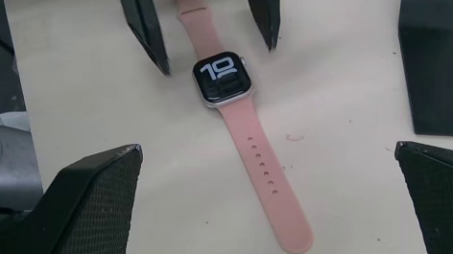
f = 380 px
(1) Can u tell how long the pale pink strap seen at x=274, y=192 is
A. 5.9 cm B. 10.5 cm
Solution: B.
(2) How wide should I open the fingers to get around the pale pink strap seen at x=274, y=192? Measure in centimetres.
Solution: 2.1 cm
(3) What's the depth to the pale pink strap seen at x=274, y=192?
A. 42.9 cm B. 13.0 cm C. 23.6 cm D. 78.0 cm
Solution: C.
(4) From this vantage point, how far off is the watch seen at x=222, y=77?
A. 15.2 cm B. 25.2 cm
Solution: B.
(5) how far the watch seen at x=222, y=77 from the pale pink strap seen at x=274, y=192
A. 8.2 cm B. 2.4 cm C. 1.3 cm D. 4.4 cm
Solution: A.
